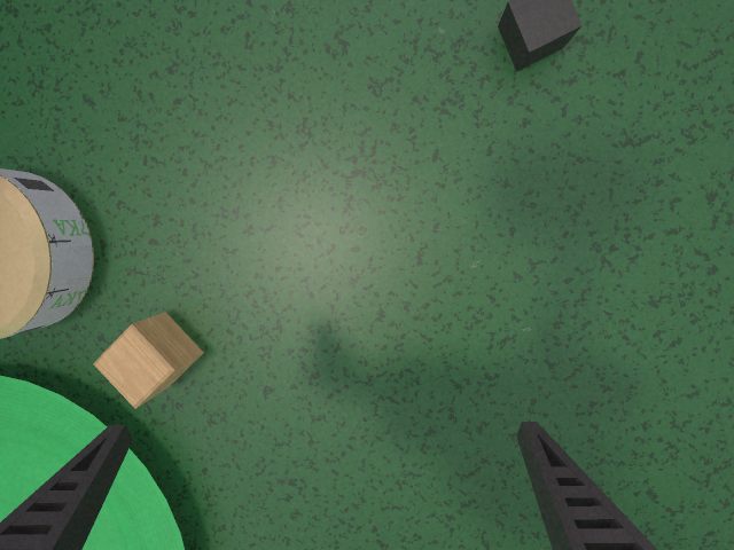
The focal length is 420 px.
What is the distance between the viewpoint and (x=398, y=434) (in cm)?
21.7

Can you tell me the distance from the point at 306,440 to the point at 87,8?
248 mm

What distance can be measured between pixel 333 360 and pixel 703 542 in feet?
0.668

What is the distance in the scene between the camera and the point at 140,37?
0.682ft

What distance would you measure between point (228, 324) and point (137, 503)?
111mm

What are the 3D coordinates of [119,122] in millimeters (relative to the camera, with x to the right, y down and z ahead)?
(-127, -79, 215)

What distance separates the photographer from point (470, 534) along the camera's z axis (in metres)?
0.219

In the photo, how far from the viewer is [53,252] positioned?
0.643ft

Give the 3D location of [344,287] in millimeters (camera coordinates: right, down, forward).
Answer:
(-11, 6, 211)

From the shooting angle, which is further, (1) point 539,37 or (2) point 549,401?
(2) point 549,401

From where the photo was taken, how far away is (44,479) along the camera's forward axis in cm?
24.2

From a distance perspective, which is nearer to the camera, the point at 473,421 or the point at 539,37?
the point at 539,37

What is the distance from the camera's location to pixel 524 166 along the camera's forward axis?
0.194m

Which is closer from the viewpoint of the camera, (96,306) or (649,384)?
(649,384)

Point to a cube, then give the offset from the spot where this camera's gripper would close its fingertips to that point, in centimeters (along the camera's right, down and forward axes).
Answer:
[148,358], offset (-9.2, -0.2, 8.6)

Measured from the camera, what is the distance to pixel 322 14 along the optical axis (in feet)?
0.644

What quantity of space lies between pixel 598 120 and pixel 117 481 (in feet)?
0.998

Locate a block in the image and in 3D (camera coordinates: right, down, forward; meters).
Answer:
(537,29), at (0.068, -0.098, 0.167)

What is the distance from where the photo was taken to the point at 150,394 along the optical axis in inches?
7.93
